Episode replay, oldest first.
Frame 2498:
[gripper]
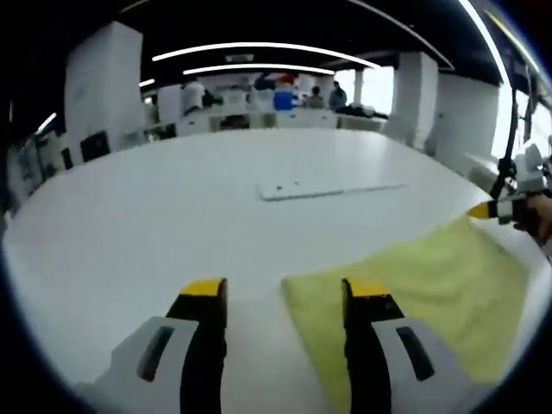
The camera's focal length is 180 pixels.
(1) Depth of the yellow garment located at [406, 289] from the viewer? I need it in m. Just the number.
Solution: 0.123
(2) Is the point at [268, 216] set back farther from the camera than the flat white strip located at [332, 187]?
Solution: No
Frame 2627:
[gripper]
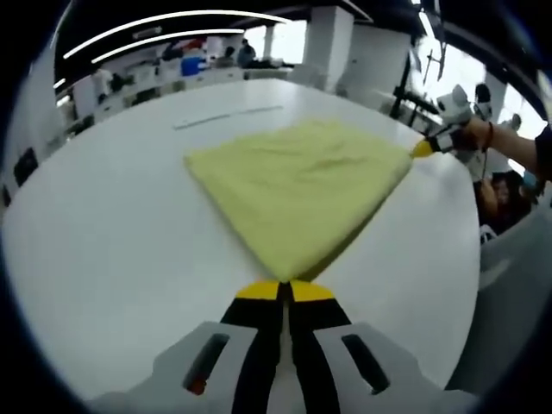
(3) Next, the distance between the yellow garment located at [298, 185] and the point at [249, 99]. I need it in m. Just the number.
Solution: 0.446
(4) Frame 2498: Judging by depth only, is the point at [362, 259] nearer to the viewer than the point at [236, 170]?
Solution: Yes
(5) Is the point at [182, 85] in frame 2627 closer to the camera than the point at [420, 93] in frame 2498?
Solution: Yes
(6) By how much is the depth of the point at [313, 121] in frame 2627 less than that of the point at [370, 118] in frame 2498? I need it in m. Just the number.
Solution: 1.833
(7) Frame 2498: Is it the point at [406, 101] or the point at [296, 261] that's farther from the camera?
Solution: point at [406, 101]
